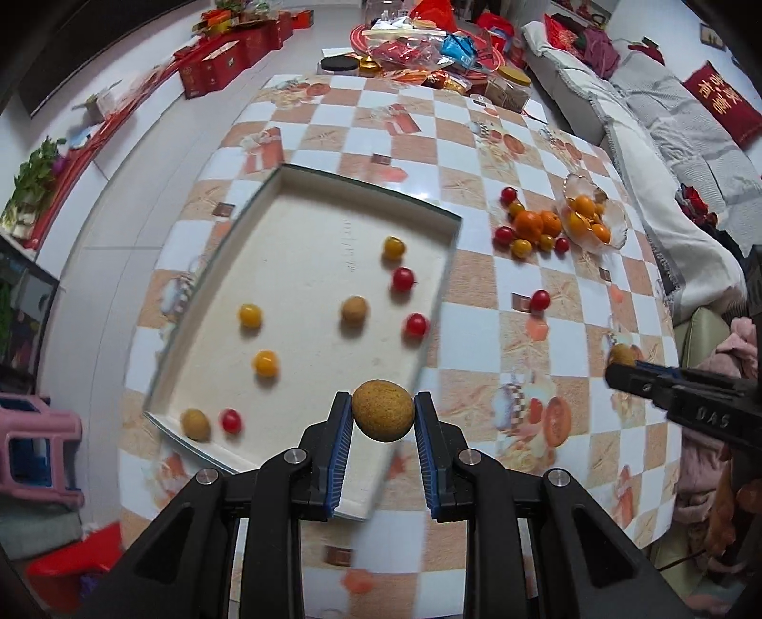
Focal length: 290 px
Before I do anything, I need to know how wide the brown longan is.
24 millimetres
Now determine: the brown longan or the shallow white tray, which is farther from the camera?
The shallow white tray
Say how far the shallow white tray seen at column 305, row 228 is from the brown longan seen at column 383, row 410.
239 millimetres
